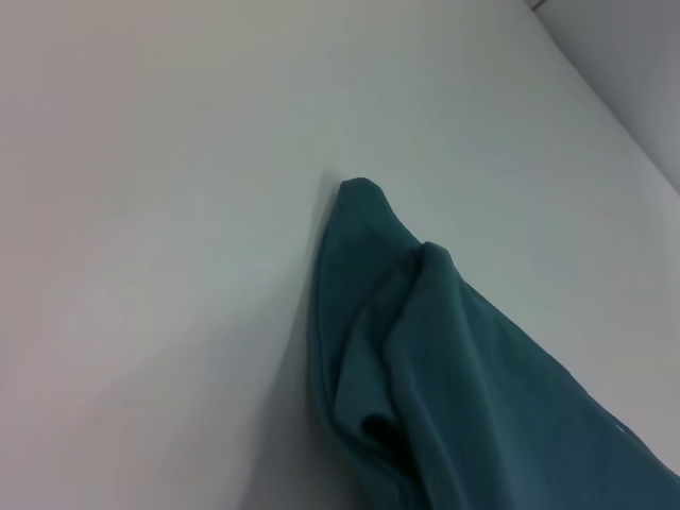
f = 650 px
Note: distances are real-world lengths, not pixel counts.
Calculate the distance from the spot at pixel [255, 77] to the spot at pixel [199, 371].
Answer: 164 mm
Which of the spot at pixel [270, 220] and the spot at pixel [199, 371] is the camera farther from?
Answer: the spot at pixel [270, 220]
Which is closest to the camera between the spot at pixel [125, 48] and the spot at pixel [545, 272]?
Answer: the spot at pixel [125, 48]
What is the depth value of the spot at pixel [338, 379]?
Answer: 252 mm
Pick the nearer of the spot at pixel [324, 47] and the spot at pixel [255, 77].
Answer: the spot at pixel [255, 77]
